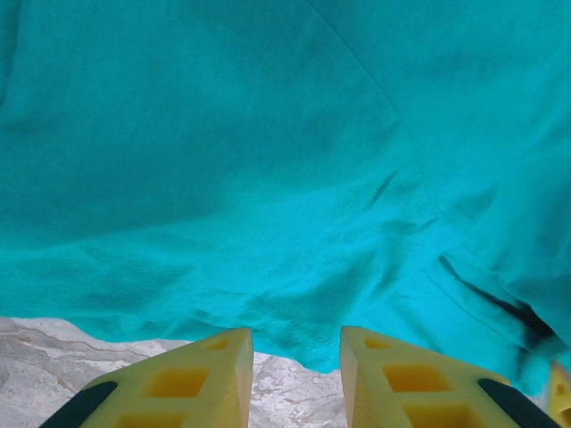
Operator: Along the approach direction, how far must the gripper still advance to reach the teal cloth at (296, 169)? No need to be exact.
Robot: ~43 millimeters
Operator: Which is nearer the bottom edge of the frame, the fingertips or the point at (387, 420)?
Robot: The point at (387, 420)
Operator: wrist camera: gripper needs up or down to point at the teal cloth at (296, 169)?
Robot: Up
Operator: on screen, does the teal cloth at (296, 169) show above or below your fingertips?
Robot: Above
